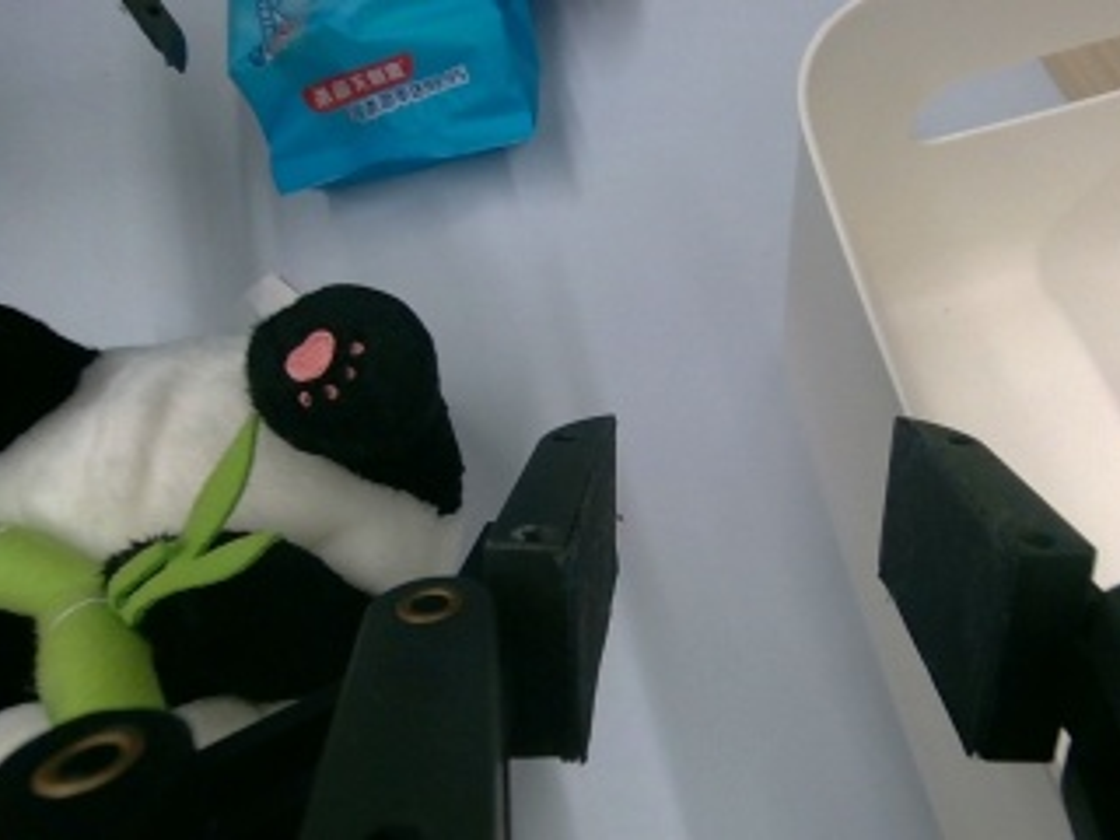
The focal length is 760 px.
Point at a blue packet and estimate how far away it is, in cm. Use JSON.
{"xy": [386, 85], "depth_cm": 30.3}
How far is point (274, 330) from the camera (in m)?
0.189
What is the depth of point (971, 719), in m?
0.075
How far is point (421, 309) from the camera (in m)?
0.324
